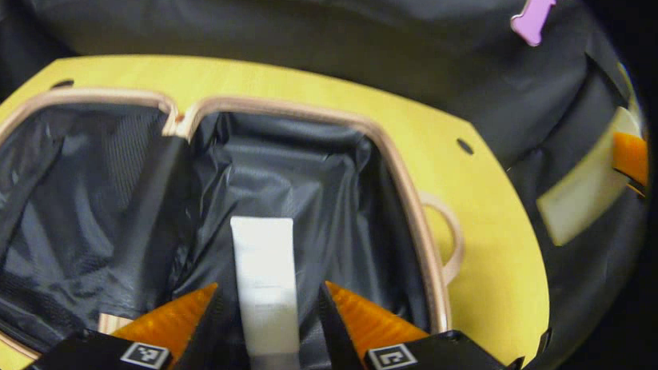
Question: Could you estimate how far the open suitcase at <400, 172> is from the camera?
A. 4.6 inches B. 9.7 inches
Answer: B

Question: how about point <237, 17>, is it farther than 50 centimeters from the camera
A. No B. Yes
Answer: A

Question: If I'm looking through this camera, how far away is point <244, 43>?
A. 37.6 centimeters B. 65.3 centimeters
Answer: A

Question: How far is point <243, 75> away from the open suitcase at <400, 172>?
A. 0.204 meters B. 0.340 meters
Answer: B

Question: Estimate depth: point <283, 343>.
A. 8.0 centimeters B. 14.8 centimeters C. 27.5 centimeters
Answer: B

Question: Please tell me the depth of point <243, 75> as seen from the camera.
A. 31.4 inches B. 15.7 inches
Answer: B

